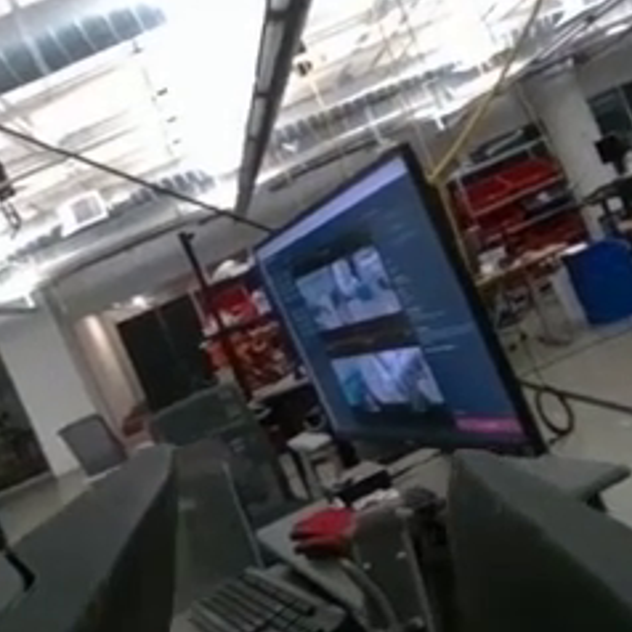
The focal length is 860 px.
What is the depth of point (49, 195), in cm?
545.1
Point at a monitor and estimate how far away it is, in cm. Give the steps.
Position in the image: (367, 280)
Opposite edges: (330, 194), (439, 448)
Apparent span = √((439 - 330)² + (448 - 194)²) = 276 px
Physical span ≈ 41.7 cm
Distance = focal length × physical span / apparent span = 860 × 41.7 / 276 = 129.9 cm
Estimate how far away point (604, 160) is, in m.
5.76
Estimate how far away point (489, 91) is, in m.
5.70
